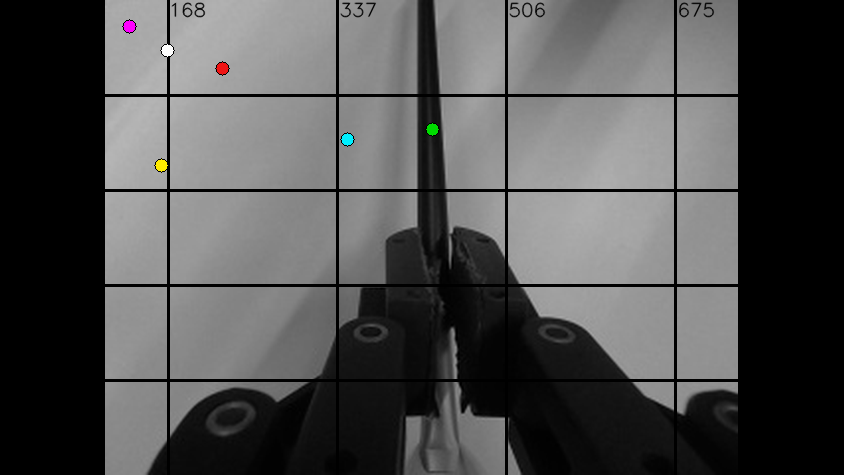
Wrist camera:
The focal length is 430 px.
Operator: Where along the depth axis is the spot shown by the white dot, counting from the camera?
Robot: 14.8 cm
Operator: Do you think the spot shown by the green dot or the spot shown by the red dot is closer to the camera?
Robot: the spot shown by the green dot
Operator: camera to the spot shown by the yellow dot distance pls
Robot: 13.7 cm
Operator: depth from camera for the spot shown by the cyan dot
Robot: 14.4 cm
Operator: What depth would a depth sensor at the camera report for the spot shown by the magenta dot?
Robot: 14.9 cm
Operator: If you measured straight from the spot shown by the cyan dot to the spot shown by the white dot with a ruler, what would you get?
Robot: 7.4 cm
